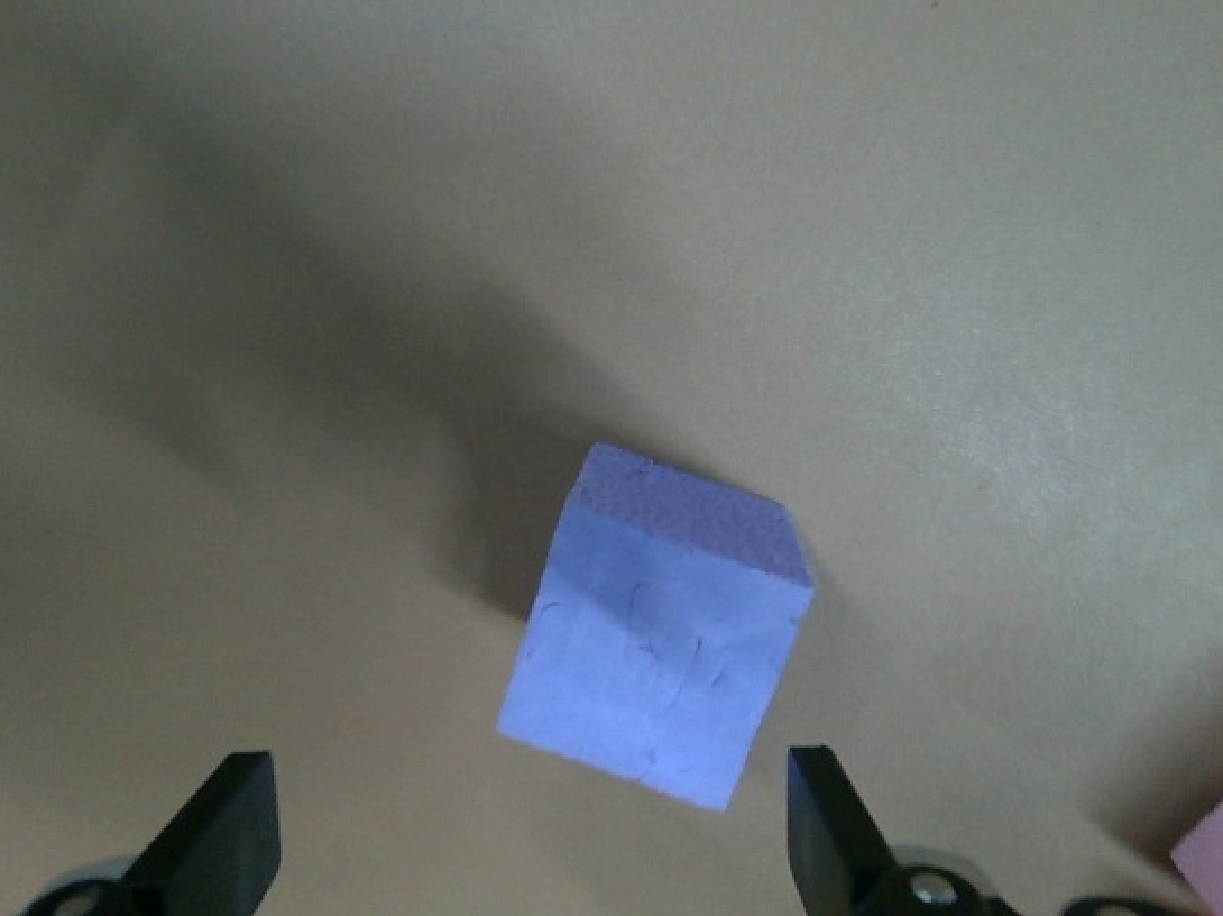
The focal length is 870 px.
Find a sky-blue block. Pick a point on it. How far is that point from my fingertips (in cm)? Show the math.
Where the fingertips would meet: pixel (534, 760), depth ≈ 16.4 cm
Sky-blue block: pixel (678, 587), depth ≈ 19.1 cm
Forward = object depth − fingertip depth = 19.1 − 16.4 = 2.7 cm
Right of the fingertips ≈ 3.0 cm
Down from the fingertips ≈ -2.8 cm
Straight-line distance = √(forward² + right² + down²) = √(2.7² + 3.0² + (-2.8)²) = 4.9 cm
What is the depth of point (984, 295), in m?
0.23
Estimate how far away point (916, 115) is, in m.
0.22
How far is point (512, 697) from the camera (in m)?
0.20
